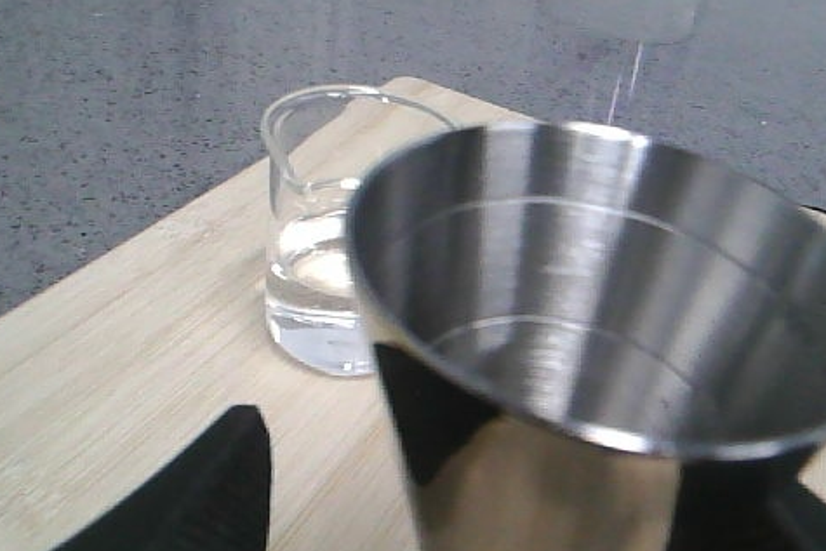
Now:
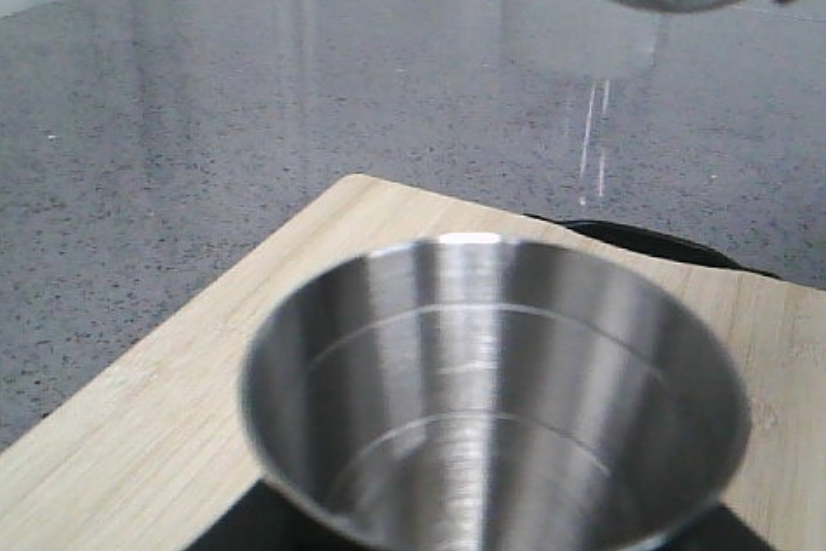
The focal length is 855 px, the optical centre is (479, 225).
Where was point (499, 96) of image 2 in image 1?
[549, 27]
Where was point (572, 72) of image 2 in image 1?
[623, 13]
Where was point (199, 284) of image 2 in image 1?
[246, 163]
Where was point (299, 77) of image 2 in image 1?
out of view
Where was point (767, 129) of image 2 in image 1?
[818, 86]
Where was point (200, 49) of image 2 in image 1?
out of view
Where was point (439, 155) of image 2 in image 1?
[487, 74]
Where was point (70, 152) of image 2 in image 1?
[117, 30]
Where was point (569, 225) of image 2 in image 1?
hidden
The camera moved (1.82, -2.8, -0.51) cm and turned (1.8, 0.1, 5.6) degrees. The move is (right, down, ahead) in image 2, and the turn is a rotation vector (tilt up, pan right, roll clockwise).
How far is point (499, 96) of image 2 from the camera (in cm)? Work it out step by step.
Same point in image 1: (549, 27)
Lens distortion: small
With the camera's turn undone = (549, 27) rotated by (-1.8, -0.1, -5.6) degrees = (529, 49)
Disparity in y = 49 - 96 = -47 px
Pixels from centre = 49 - 225 = -176 px
Depth = (focal length · move down - pixels from centre · move ahead) / disparity = (855 · (-2.8) - (-176) · (-0.51)) / (-47) = (-2394 - 89.76) / (-47) = -2483.76 / (-47) = 52.8 cm
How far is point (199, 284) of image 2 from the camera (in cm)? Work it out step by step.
Same point in image 1: (246, 163)
Lens distortion: small
With the camera's turn undone = (246, 163) rotated by (-1.8, -0.1, -5.6) degrees = (241, 213)
Disparity in y = 213 - 284 = -71 px
Pixels from centre = 213 - 225 = -12 px
Depth = (focal length · move down - pixels from centre · move ahead) / disparity = (855 · (-2.8) - (-12) · (-0.51)) / (-71) = (-2394 - 6.12) / (-71) = -2400.12 / (-71) = 33.8 cm
